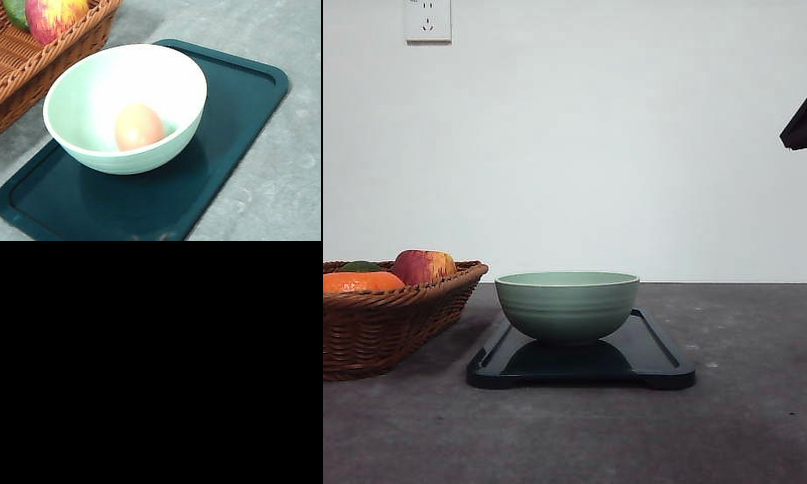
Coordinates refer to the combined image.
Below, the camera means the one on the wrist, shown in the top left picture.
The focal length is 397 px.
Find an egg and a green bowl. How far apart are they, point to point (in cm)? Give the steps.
Egg: pixel (138, 127), depth ≈ 33.5 cm
Green bowl: pixel (171, 76), depth ≈ 35.7 cm
Gap across the image ≈ 5.5 cm
Depth gap = 35.7 - 33.5 = 2.2 cm
Straight-line distance = √(gap across the image² + depth gap²) = √(5.5² + 2.2²) = 5.9 cm
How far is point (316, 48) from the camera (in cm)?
41.8
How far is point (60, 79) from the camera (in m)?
0.343
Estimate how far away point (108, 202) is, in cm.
32.8
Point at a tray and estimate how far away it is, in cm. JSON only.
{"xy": [245, 86], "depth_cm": 39.2}
